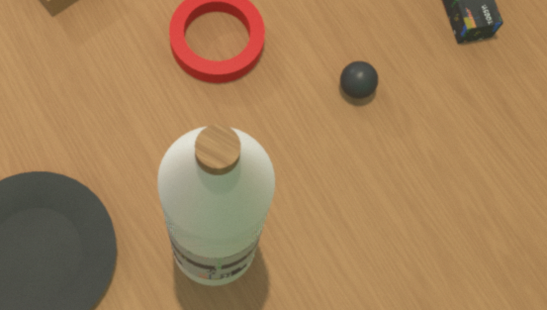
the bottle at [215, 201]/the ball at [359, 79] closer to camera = bottle
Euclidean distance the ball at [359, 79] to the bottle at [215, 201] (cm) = 34.0
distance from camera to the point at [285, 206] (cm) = 77.4
